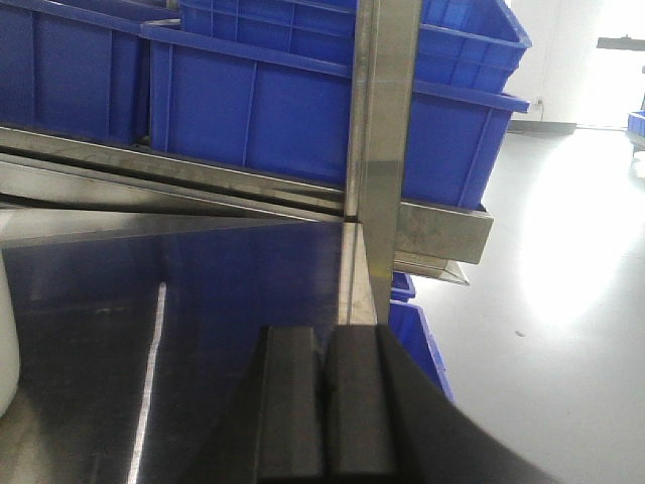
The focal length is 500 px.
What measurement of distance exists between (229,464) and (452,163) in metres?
0.595

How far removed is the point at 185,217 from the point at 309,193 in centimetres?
15.6

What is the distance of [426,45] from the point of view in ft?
1.968

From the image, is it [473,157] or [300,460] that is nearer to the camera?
[300,460]

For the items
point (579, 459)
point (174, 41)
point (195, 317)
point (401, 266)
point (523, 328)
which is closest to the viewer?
point (195, 317)

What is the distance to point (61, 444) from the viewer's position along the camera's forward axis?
28.2cm

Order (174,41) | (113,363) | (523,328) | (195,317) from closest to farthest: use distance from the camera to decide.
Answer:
(113,363)
(195,317)
(174,41)
(523,328)

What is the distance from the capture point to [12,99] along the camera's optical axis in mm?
648

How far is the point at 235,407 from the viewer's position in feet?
0.289

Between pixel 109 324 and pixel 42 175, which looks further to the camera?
pixel 42 175

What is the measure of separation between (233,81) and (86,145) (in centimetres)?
20.1

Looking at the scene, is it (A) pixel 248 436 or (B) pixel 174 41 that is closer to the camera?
(A) pixel 248 436

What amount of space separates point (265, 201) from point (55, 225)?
0.242 metres

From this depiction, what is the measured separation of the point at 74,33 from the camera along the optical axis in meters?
0.616

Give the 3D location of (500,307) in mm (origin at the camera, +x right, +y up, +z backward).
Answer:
(732, -334, -2057)

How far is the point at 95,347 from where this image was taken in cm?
36.0

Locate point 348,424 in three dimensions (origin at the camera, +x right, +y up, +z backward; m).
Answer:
(0.004, -0.034, -0.085)

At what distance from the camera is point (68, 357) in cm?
34.9

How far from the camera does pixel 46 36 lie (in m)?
0.621

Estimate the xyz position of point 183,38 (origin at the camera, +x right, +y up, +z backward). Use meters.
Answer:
(-0.161, 0.219, -0.586)

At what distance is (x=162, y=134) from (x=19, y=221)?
192 mm

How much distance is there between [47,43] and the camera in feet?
2.048

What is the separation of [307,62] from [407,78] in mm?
126
